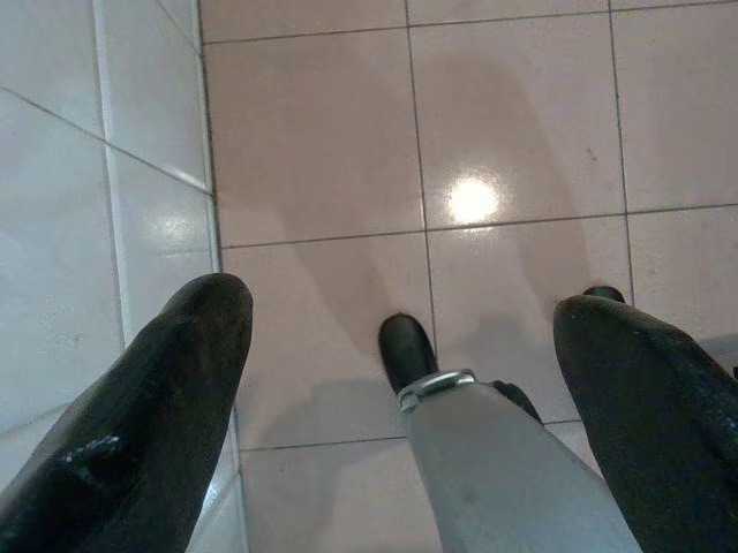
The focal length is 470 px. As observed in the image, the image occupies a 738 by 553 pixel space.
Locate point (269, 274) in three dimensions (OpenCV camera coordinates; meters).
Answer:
(-0.145, -0.002, 0.670)

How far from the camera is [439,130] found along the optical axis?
0.665m

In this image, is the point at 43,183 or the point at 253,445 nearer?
the point at 43,183

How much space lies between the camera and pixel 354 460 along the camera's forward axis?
2.212ft

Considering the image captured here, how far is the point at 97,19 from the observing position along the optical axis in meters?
0.385

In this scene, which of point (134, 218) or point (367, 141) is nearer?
point (134, 218)

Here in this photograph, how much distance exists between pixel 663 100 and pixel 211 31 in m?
0.648

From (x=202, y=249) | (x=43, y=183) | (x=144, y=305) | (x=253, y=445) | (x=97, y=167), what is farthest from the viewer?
(x=253, y=445)

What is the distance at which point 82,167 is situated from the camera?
13.67 inches

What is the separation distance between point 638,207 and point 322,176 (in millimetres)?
452

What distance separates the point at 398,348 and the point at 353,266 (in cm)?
13.1

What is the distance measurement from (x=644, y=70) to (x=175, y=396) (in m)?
0.790

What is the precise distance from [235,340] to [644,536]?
3.07 inches

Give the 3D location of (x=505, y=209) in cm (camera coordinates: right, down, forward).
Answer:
(19.0, -9.5, 66.6)

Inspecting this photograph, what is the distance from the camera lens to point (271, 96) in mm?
664

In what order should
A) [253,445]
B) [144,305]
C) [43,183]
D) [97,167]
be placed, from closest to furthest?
[43,183] < [97,167] < [144,305] < [253,445]

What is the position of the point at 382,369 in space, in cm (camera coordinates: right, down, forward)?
(1.6, 13.3, 67.4)

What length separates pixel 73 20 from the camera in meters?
0.353

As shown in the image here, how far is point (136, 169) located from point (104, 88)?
73 millimetres

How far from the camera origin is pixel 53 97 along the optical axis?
0.322m

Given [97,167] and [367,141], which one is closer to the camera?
[97,167]

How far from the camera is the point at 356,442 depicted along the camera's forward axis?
0.672 metres

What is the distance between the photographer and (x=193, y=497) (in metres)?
0.073
